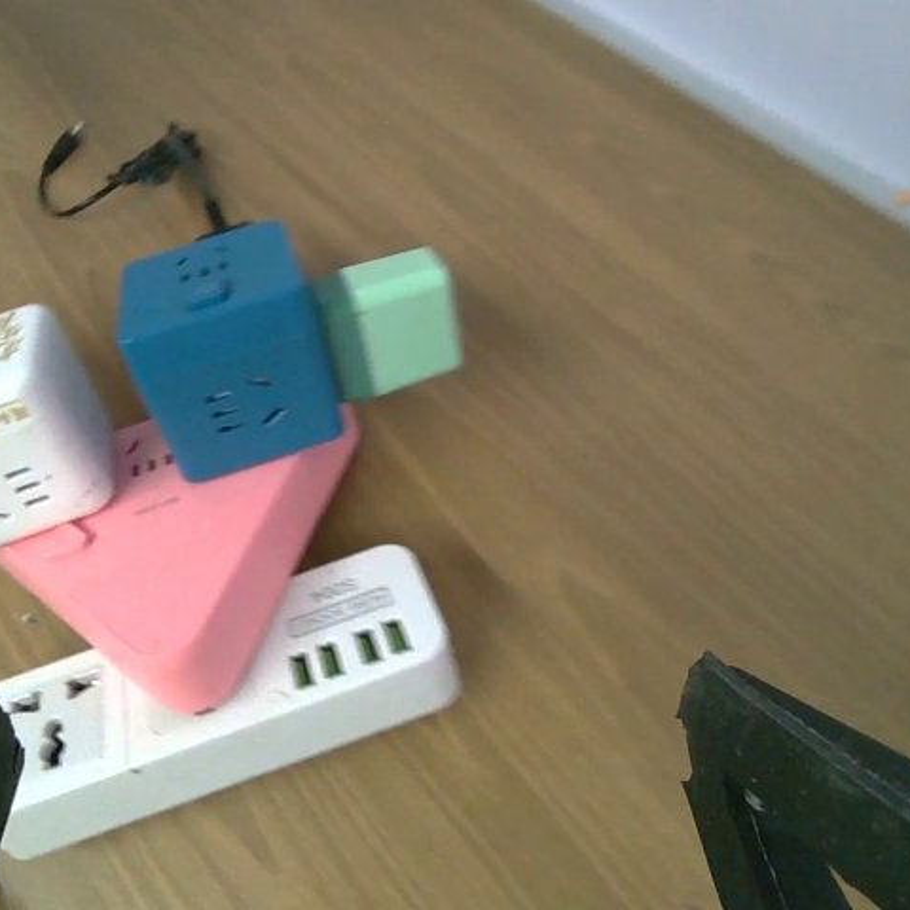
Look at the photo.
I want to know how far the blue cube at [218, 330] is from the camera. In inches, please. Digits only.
8.7
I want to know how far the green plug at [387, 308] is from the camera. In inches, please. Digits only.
9.3
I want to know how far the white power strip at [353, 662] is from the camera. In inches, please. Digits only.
9.0
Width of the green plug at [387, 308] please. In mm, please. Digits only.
42
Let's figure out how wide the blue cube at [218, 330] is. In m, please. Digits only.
0.059
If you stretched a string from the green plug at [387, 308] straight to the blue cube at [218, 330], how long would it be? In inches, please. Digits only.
2.1
